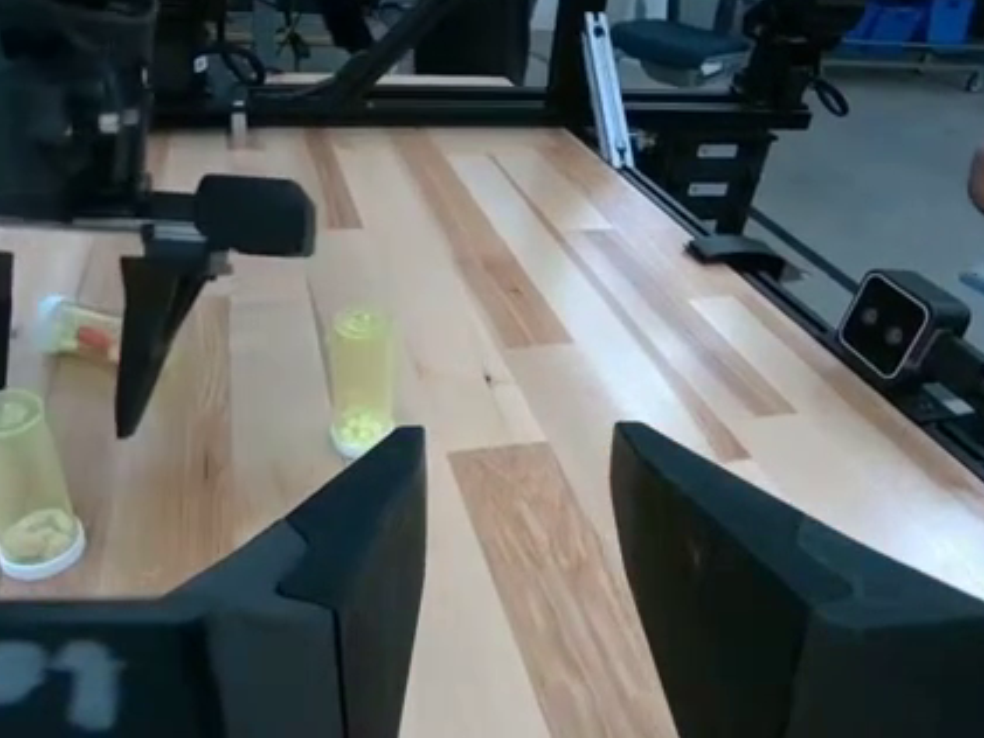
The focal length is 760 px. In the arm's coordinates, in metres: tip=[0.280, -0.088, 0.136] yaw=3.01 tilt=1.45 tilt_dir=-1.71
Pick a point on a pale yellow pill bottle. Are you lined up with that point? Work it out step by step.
Pale yellow pill bottle: pixel (22, 482)
Spot straight below the gripper: below the picture
Gap right in the picture ~ -0.139 m
Gap up in the picture ~ 0.099 m
Picture right, in the arm's axes = (cos(yaw), sin(yaw)) = (cos(3.01), sin(3.01)) = (-0.991, 0.131)
Picture up, in the arm's axes = (-sin(yaw), cos(yaw)) = (-0.131, -0.991)
Move = gap right * picture right + gap up * picture up = -0.139 * (-0.991, 0.131) + 0.099 * (-0.131, -0.991) = (0.125, -0.116) m
New position = tip + move = (0.280, -0.088) + (0.125, -0.116) = (0.405, -0.204) m
Length of the move = sqrt(0.125**2 + (-0.116)**2) = 0.171 m
Lined up (within 0.02 m)? 0.171 >= 0.02, so no
